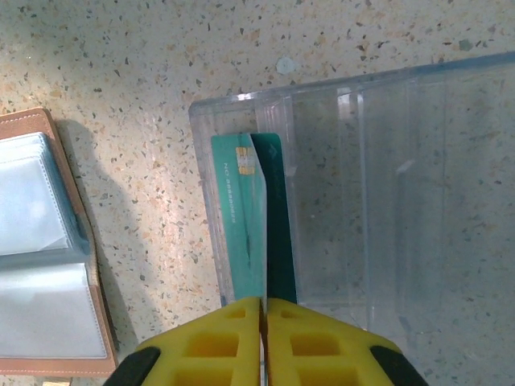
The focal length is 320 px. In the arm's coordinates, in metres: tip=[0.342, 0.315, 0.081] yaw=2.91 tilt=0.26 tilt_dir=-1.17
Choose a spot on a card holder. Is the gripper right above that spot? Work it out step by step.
Card holder: pixel (54, 326)
Where the gripper would land: (268, 292)
Error right in the image ≈ -0.137 m
Error up in the image ≈ -0.065 m
Image right, in the arm's axes = (cos(yaw), sin(yaw)) = (cos(2.91), sin(2.91)) = (-0.973, 0.230)
Image up, in the arm's axes = (-sin(yaw), cos(yaw)) = (-0.230, -0.973)
Move = error right × image right + error up × image up = -0.137 × (-0.973, 0.230) + (-0.065) × (-0.230, -0.973) = (0.148, 0.032) m
Goal = tip + move = (0.342, 0.315) + (0.148, 0.032) = (0.490, 0.347) m
Distance to move = √(0.148² + 0.032²) = 0.151 m
Lined up (within 0.02 m)? 0.151 ≥ 0.02, so no
